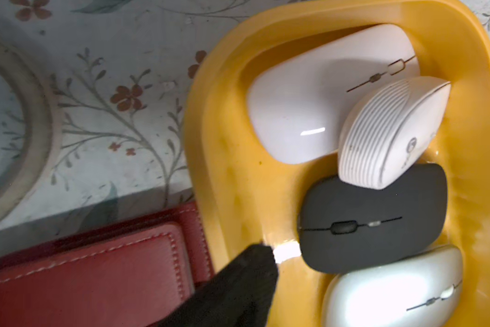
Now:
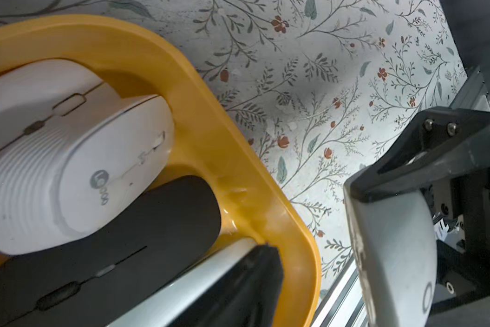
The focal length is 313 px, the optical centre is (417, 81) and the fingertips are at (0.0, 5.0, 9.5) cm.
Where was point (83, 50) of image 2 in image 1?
[418, 25]
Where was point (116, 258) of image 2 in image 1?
[383, 217]
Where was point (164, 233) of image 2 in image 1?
[413, 212]
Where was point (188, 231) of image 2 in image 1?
[425, 219]
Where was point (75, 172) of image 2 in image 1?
[405, 132]
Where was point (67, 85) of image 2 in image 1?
[398, 50]
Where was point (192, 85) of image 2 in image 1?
out of view
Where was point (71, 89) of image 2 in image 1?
[399, 55]
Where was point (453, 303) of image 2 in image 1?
out of view
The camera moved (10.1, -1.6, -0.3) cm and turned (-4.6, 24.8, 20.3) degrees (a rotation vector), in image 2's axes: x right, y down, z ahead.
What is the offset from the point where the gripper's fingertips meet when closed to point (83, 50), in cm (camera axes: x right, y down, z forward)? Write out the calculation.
In image 1: (418, 25)
Lens distortion: small
Corrected for the turn = (418, 25) rotated by (4.6, -24.8, -20.3) degrees = (247, 21)
Shift in x = 247 - 83 = 164 px
Pixels from centre = 247 - 417 = -170 px
Depth = (focal length * move right - pixels from centre * move ahead) / shift = (313 * 10.1 - (-170) * (-0.3)) / 164 = (3161.3 - 51) / 164 = 3110.3 / 164 = 19.0 cm
Right of the camera: about -20.3 cm
Down from the camera: about -1.7 cm
Offset = (right, down, depth) - fingertips = (-20.3, -1.7, 19.0) - (0.0, 5.0, 9.5) = (-20.3, -6.7, 9.5) cm
If I closed now, would that point be between the fingertips? no
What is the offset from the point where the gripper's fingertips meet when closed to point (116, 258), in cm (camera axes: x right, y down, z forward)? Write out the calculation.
In image 1: (383, 217)
Lens distortion: small
Corrected for the turn = (383, 217) rotated by (4.6, -24.8, -20.3) degrees = (290, 231)
Shift in x = 290 - 116 = 174 px
Pixels from centre = 290 - 417 = -127 px
Depth = (focal length * move right - pixels from centre * move ahead) / shift = (313 * 10.1 - (-127) * (-0.3)) / 174 = (3161.3 - 38.1) / 174 = 3123.2 / 174 = 17.9 cm
Right of the camera: about -17.2 cm
Down from the camera: about 9.5 cm
Offset = (right, down, depth) - fingertips = (-17.2, 9.5, 17.9) - (0.0, 5.0, 9.5) = (-17.2, 4.5, 8.4) cm
If I closed now, would that point be between the fingertips? no
